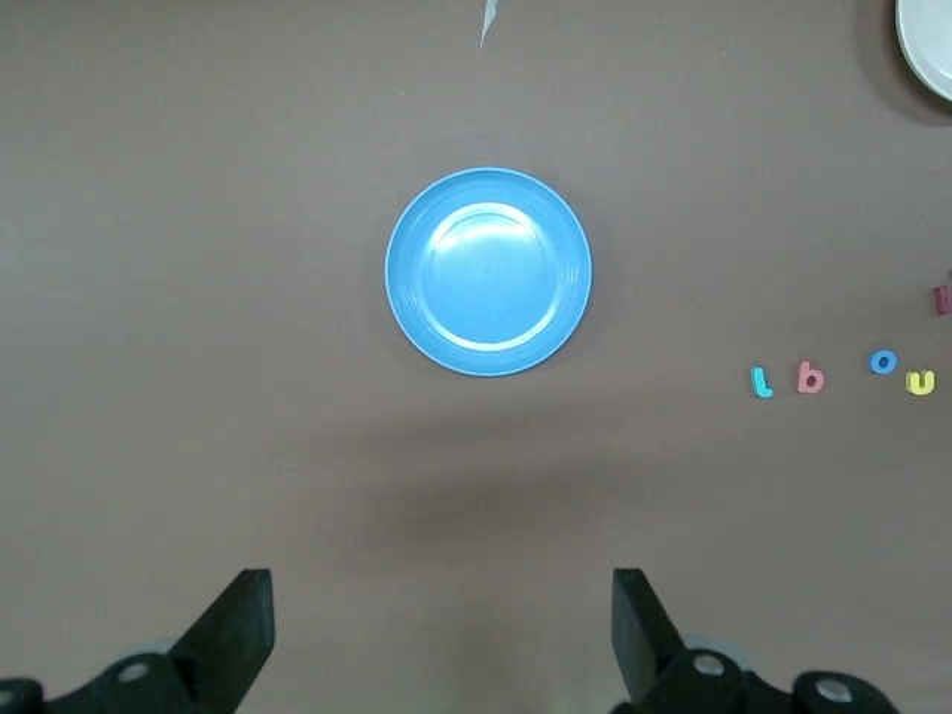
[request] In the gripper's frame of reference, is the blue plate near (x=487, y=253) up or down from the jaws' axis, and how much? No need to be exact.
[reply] up 13 cm
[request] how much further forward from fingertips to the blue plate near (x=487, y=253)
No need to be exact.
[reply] 41 cm
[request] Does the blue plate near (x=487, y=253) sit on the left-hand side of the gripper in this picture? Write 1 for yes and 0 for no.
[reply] 0
